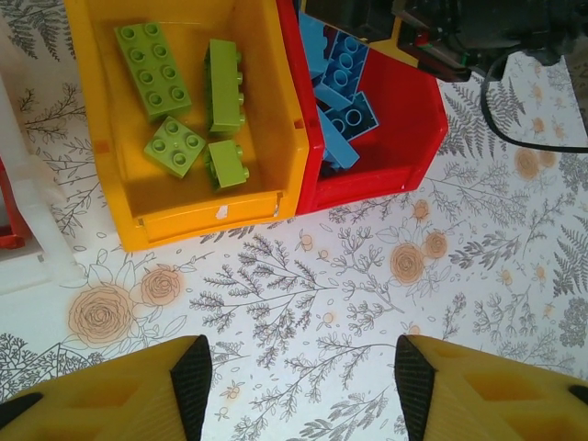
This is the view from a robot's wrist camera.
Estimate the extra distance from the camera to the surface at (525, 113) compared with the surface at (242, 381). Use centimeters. about 15.8 centimeters
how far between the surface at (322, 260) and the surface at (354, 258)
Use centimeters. about 3.2 centimeters
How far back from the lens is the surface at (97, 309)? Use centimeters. about 24.2 centimeters
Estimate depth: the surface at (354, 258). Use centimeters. about 32.3 centimeters
